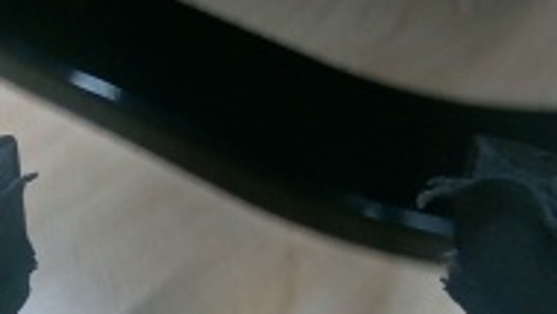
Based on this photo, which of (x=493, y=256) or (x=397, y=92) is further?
(x=397, y=92)

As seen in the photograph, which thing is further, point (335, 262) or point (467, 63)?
point (467, 63)

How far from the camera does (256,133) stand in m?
0.145

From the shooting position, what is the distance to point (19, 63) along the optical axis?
0.149 m

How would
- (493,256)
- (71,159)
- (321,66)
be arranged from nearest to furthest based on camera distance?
(493,256), (71,159), (321,66)

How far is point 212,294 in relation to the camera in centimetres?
12.8

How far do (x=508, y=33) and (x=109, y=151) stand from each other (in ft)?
0.391

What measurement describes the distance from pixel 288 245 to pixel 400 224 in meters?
0.024

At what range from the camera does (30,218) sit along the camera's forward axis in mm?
131

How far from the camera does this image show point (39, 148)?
142 mm

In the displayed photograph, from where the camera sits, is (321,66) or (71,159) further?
(321,66)

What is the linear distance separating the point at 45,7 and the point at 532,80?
0.130 meters

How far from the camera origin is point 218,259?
0.133 m

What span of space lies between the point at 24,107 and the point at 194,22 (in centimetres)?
4.8

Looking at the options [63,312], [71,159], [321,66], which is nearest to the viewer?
[63,312]

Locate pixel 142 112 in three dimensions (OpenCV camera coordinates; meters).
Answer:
(-0.031, -0.010, 0.144)

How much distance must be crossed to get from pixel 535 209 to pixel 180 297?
2.71 inches

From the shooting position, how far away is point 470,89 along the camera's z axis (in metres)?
0.177

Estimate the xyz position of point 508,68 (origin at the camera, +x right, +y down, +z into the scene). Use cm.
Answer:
(6.2, -2.4, 18.4)

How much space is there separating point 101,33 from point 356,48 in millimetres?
69

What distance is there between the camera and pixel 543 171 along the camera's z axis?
92 millimetres

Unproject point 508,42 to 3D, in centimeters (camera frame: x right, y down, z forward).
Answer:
(6.4, -3.2, 19.0)

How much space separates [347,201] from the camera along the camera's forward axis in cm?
13.8
